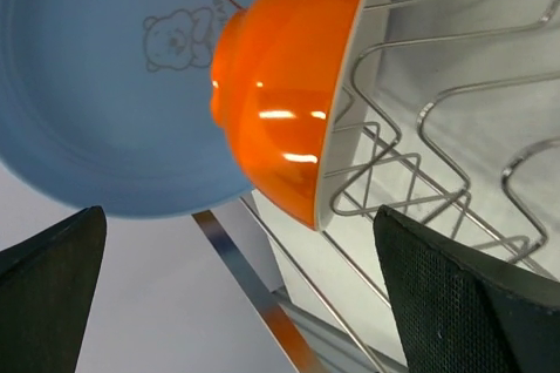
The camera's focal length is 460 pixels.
- sideways move to the smooth blue plate at x=91, y=65: 3 in to the left.
- jaw tips to the glossy orange bowl at x=285, y=100 forward along the tool axis: 1 in.
- the smooth blue plate at x=91, y=65 forward offset from the fingertips along the tool axis: 4 in.
